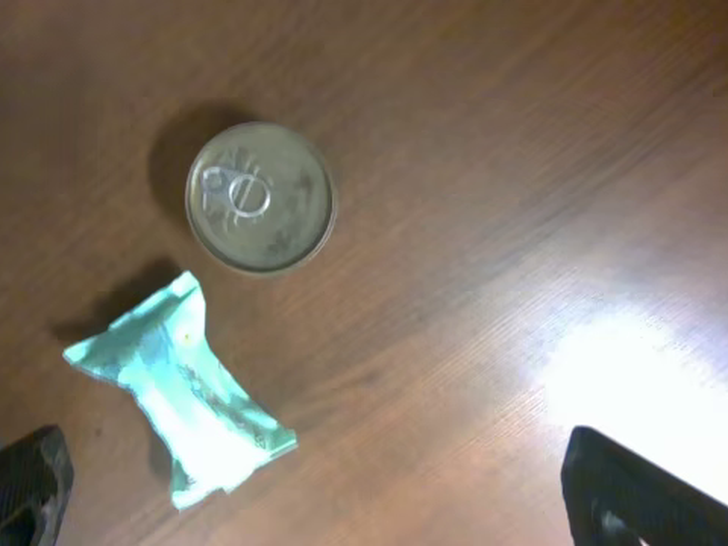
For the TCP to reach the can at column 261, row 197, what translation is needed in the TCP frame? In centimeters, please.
3.1 centimetres to the left, 0.0 centimetres up, 17.5 centimetres forward.
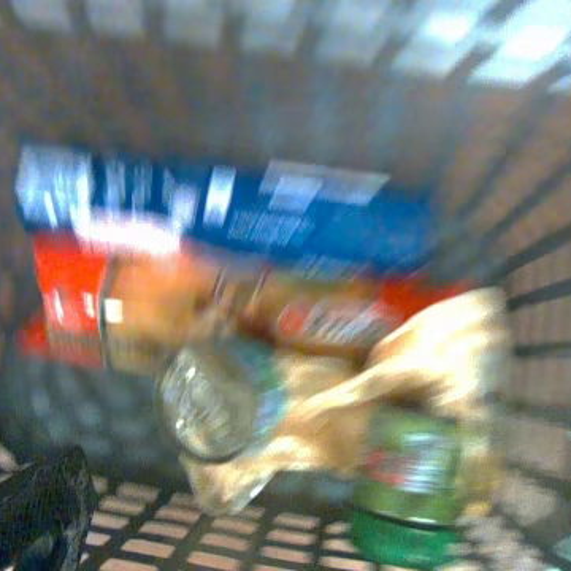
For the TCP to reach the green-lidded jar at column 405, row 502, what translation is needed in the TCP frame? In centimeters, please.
3.0 centimetres to the right, 15.5 centimetres down, 13.5 centimetres forward.
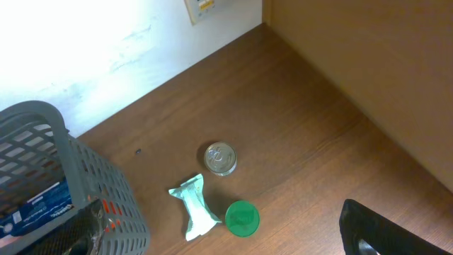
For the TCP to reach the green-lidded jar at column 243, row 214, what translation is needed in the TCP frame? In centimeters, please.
3.4 centimetres to the right, 26.2 centimetres down, 25.5 centimetres forward.
